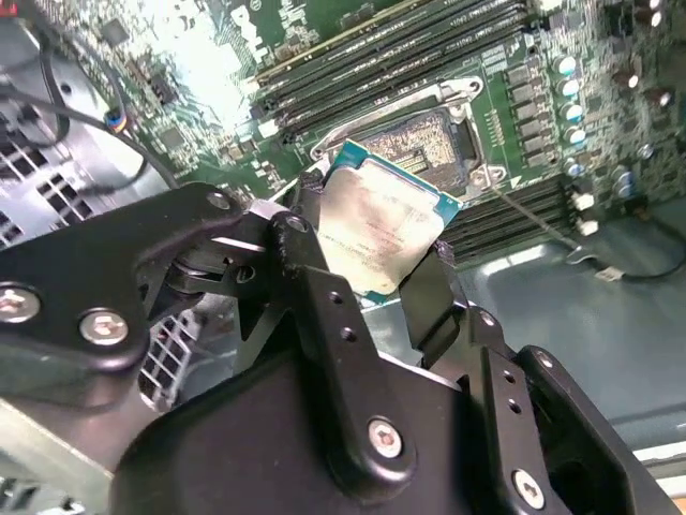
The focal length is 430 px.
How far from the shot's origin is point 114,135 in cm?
24.0

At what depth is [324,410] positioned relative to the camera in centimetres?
6.6

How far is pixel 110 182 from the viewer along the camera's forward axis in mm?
281

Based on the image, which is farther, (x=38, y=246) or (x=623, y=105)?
(x=623, y=105)

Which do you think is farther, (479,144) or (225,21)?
(479,144)

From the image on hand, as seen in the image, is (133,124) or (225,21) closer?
(225,21)

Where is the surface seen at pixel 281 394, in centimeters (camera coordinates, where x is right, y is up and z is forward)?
(-1.0, -2.2, 6.8)

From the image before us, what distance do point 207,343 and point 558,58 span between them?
0.313 m

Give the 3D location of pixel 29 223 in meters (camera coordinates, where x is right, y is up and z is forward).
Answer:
(-0.177, 0.018, 0.239)

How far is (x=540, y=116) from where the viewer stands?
23.6 centimetres

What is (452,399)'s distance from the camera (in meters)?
0.088

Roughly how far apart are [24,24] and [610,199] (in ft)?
1.129

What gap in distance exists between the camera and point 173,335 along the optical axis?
318mm

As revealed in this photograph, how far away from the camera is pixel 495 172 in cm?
25.6

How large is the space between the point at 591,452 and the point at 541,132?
199 mm

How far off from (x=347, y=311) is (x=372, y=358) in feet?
0.040

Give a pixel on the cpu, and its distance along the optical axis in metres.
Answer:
(382, 231), 0.144 metres

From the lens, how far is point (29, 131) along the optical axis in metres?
0.258
